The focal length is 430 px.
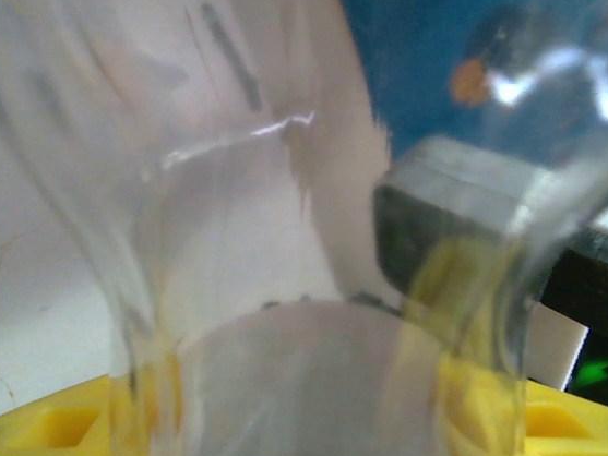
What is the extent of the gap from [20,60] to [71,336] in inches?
6.48

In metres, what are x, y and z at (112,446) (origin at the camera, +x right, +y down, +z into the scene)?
(-0.028, 0.033, 0.063)

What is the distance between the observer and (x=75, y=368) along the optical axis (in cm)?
24.7

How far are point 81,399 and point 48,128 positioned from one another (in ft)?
0.773

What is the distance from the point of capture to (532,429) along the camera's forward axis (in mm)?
71

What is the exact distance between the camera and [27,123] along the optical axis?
253 mm

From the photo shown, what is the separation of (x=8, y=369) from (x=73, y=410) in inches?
7.36

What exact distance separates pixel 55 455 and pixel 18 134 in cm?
25.0

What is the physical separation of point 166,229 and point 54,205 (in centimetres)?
10.5

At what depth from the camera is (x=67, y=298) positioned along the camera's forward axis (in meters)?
0.254

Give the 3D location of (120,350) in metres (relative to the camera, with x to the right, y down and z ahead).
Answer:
(-0.119, 0.080, 0.277)

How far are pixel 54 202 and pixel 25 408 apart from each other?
0.735 feet

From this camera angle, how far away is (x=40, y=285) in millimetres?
242

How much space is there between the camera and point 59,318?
24.6 centimetres

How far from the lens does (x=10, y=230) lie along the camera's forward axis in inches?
9.21

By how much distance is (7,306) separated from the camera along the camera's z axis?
0.222 metres

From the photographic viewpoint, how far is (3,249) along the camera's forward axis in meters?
0.228

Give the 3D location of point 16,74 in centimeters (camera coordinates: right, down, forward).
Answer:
(-16.8, -9.0, 24.6)
